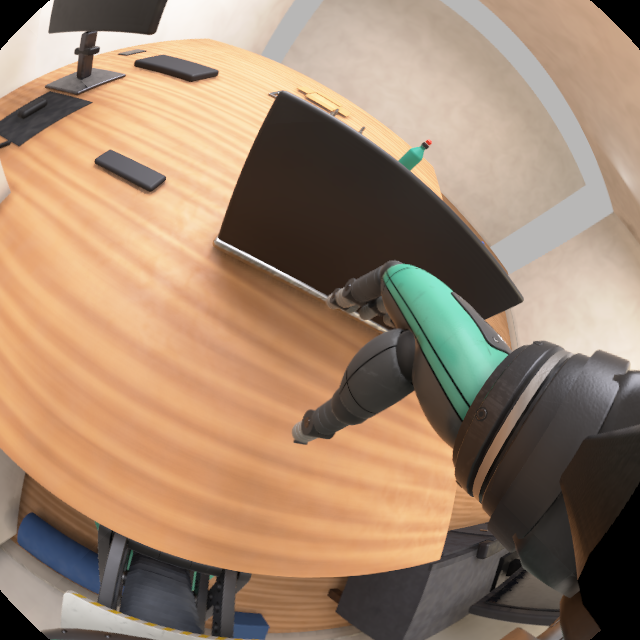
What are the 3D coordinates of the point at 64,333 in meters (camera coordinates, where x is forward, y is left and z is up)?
(0.210, 0.336, -0.018)

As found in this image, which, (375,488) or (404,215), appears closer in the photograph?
(404,215)

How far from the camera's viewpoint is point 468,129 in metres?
2.77

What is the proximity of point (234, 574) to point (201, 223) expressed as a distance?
1.960ft

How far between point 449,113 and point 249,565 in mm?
4878

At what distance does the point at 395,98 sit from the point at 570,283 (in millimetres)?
3913

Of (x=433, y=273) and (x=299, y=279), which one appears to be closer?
(x=433, y=273)

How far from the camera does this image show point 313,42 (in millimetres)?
2196

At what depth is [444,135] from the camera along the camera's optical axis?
303.1 cm

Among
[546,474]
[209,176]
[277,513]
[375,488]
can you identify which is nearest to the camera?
[546,474]

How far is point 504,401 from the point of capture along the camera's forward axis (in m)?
0.05

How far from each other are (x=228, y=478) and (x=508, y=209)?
5.56 metres

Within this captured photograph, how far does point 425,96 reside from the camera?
258.8 centimetres

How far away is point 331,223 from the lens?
299mm

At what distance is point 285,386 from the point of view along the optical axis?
0.36m

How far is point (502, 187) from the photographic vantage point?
3329 millimetres

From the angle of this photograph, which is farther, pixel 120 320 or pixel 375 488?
pixel 375 488

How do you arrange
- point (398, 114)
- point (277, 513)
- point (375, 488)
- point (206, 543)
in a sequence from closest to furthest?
point (206, 543) → point (277, 513) → point (375, 488) → point (398, 114)

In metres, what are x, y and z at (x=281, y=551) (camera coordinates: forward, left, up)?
(0.247, 0.054, -0.326)

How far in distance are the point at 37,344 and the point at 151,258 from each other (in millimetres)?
218

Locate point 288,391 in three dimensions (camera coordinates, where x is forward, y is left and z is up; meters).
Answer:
(0.355, 0.046, -0.104)

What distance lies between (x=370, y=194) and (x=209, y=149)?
450mm

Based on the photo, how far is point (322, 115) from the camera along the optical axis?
0.607 feet
